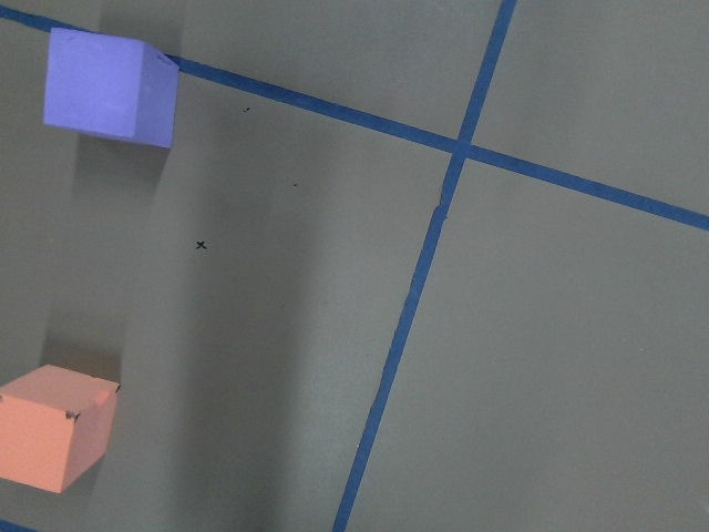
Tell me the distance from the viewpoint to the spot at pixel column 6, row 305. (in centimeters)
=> I'd estimate 40.0 cm.
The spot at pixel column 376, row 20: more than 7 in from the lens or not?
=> Yes
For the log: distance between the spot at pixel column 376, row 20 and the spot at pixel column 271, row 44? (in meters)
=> Around 0.078 m.
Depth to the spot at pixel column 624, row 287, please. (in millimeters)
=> The spot at pixel column 624, row 287 sits about 388 mm away.
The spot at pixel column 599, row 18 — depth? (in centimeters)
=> 36.7 cm.
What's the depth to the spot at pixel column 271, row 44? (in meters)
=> The depth is 0.374 m.
